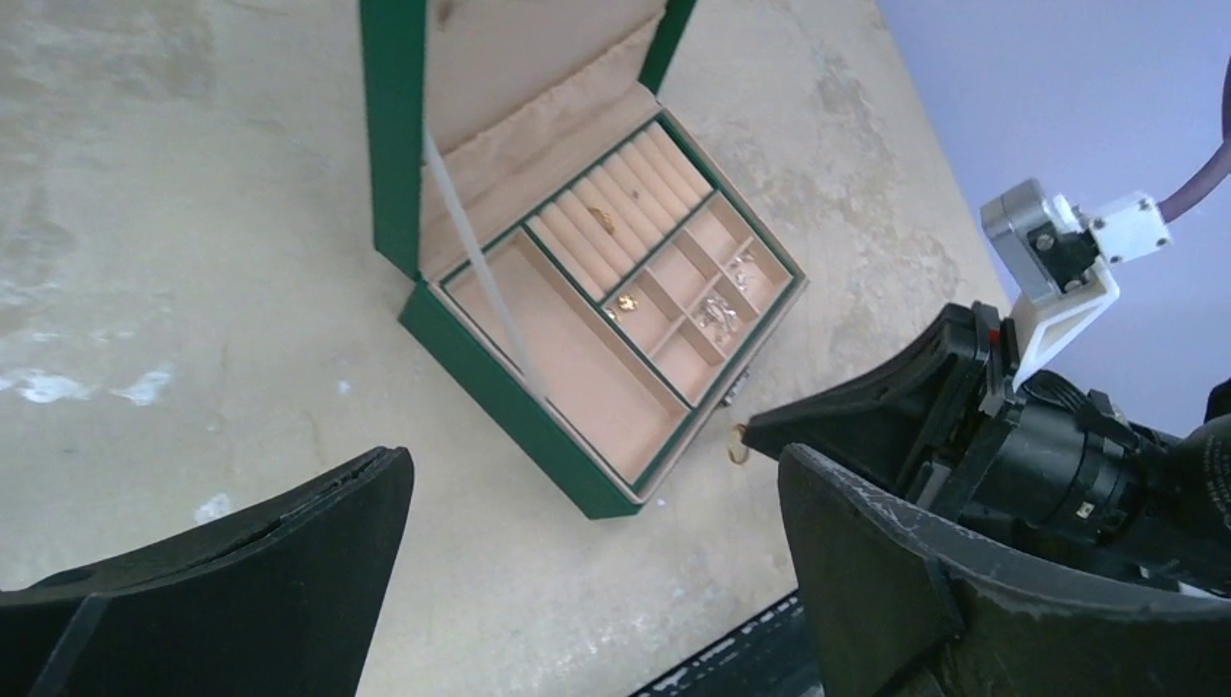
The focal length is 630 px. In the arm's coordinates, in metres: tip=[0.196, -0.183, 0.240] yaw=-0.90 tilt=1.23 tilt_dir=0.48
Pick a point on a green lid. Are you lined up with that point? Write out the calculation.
Green lid: at (386, 57)
Where the gripper would land if lowered vertically: (408, 529)
Gap right in the picture ≈ -0.057 m
Gap up in the picture ≈ 0.141 m
Picture right, in the arm's axes = (cos(yaw), sin(yaw)) = (cos(-0.90), sin(-0.90)) = (0.622, -0.783)
Picture up, in the arm's axes = (-sin(yaw), cos(yaw)) = (0.783, 0.622)
Move = gap right × picture right + gap up × picture up = -0.057 × (0.622, -0.783) + 0.141 × (0.783, 0.622) = (0.075, 0.132) m
New position = tip + move = (0.196, -0.183) + (0.075, 0.132) = (0.271, -0.051) m
Distance to move = √(0.075² + 0.132²) = 0.152 m
Lined up (within 0.02 m)? 0.152 ≥ 0.02, so no
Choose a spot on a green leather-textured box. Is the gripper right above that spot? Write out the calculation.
Green leather-textured box: at (600, 327)
Where the gripper would land if lowered vertically: (408, 529)
Gap right in the picture ≈ 0.087 m
Gap up in the picture ≈ 0.116 m
Picture right, in the arm's axes = (cos(yaw), sin(yaw)) = (cos(-0.90), sin(-0.90)) = (0.622, -0.783)
Picture up, in the arm's axes = (-sin(yaw), cos(yaw)) = (0.783, 0.622)
Move = gap right × picture right + gap up × picture up = 0.087 × (0.622, -0.783) + 0.116 × (0.783, 0.622) = (0.145, 0.004) m
New position = tip + move = (0.196, -0.183) + (0.145, 0.004) = (0.341, -0.179) m
Distance to move = √(0.145² + 0.004²) = 0.145 m
Lined up (within 0.02 m)? 0.145 ≥ 0.02, so no
